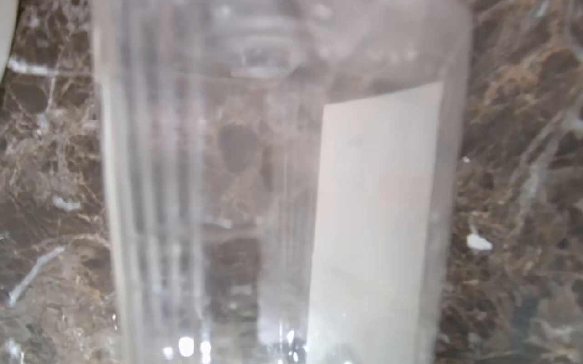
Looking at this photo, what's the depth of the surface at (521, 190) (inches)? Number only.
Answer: 4.0
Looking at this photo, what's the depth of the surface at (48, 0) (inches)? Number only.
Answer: 5.1
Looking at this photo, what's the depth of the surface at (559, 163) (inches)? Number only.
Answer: 4.0
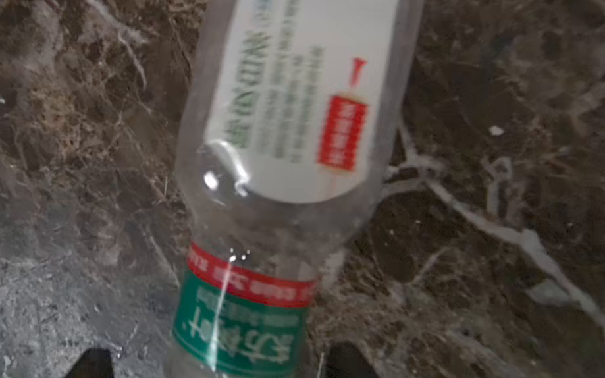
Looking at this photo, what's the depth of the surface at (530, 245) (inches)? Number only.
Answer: 7.1
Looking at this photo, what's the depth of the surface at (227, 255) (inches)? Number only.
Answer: 5.1
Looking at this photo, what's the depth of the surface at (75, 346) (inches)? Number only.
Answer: 6.9
